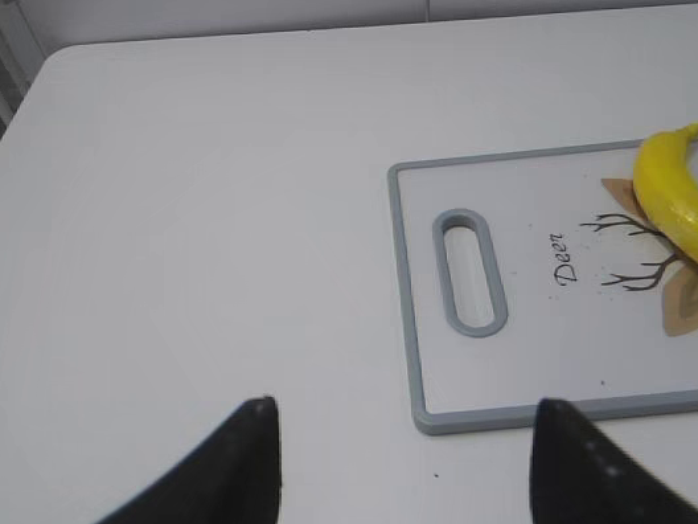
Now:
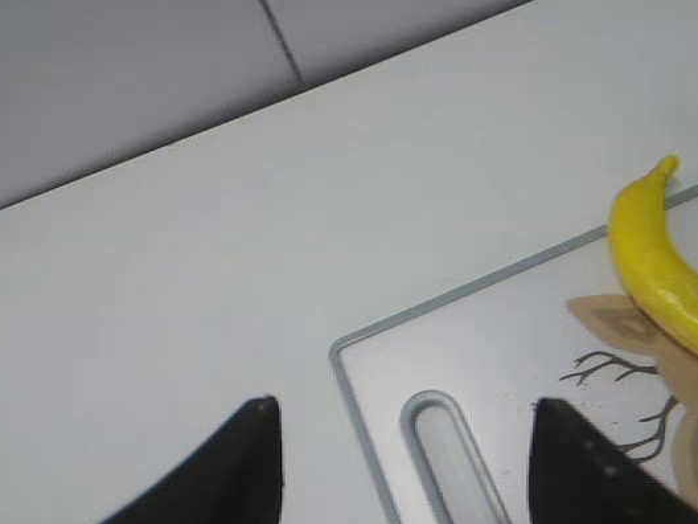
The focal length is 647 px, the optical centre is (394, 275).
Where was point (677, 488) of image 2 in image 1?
[662, 315]
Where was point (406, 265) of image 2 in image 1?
[472, 134]
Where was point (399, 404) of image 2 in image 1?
[437, 212]
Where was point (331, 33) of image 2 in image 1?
out of view
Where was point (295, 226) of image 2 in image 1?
[388, 95]
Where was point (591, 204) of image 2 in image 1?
[640, 128]
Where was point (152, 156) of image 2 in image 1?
[290, 34]
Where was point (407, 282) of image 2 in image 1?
[469, 144]
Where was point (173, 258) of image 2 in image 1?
[282, 94]
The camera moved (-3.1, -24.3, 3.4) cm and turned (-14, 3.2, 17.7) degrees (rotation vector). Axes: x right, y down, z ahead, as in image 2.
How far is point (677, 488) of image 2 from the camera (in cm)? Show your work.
Match in image 1: (662, 315)
Lens distortion: small
Without the rotation = (662, 315) rotated by (14, -3.2, -17.7) degrees = (603, 79)
Parallax in y = 79 − 488 = -409 px
Pixels from centre = 79 − 275 = -196 px
Depth = (focal length × move down − pixels from centre × move ahead) / parallax = (647 × (-24.3) − (-196) × 3.4) / (-409) = (-15722.1 − (-666.4)) / (-409) = -15055.7 / (-409) = 36.8 cm
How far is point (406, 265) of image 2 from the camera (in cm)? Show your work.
Match in image 1: (472, 134)
Lens distortion: small
Without the rotation = (472, 134) rotated by (14, -3.2, -17.7) degrees = (365, -55)
Parallax in y = -55 − 265 = -320 px
Pixels from centre = -55 − 275 = -330 px
Depth = (focal length × move down − pixels from centre × move ahead) / parallax = (647 × (-24.3) − (-330) × 3.4) / (-320) = (-15722.1 − (-1122)) / (-320) = -14600.1 / (-320) = 45.6 cm
